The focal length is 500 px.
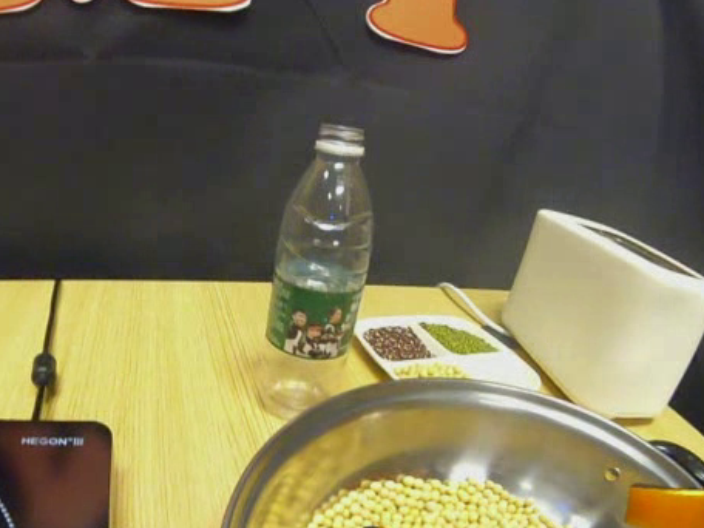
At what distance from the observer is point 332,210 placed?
307 mm

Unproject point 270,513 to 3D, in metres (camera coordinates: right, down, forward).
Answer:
(-0.031, 0.124, 0.189)

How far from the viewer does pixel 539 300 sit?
1.668 ft

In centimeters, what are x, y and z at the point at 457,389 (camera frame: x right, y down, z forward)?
(6.8, 8.5, 29.2)

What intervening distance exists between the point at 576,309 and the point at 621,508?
0.794 ft

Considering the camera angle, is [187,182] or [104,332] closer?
[104,332]

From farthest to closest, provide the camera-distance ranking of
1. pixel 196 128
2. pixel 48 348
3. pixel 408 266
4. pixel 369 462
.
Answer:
pixel 408 266, pixel 196 128, pixel 48 348, pixel 369 462

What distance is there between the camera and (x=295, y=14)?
53.7cm

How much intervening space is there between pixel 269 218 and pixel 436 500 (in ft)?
1.530

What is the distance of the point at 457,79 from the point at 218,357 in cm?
53.4

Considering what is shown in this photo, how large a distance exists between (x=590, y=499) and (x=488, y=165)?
0.568 m

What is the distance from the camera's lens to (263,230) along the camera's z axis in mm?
639

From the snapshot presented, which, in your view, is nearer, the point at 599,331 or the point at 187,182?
the point at 599,331

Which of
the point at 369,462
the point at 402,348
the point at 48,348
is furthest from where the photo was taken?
the point at 402,348

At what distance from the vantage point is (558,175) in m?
0.780

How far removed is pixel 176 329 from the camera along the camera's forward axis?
43.7cm

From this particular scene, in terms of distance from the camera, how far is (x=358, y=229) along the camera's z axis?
314 millimetres

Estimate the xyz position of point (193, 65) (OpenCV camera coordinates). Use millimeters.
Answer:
(-169, -273, 522)

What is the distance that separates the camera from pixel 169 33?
0.496 meters

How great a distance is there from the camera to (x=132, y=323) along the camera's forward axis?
433mm

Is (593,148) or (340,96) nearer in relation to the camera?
(340,96)

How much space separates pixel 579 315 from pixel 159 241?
49.6cm

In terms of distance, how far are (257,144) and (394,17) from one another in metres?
0.275
